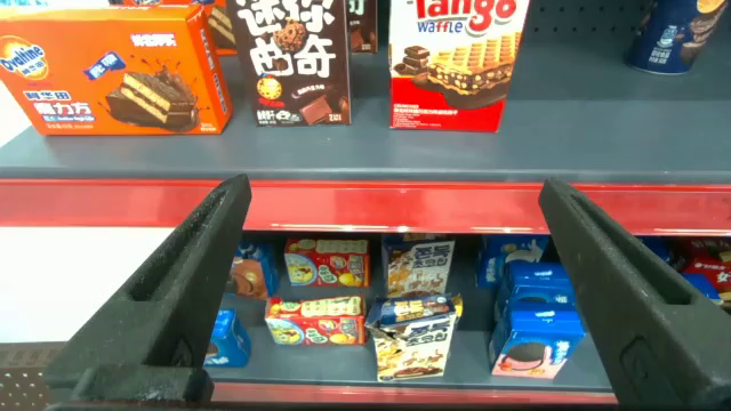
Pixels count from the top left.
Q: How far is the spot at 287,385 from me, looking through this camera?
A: It's roughly 55.8 cm from the lens.
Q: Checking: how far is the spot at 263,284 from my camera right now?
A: About 60.0 cm from the camera.
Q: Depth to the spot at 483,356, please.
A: 55.6 cm from the camera.
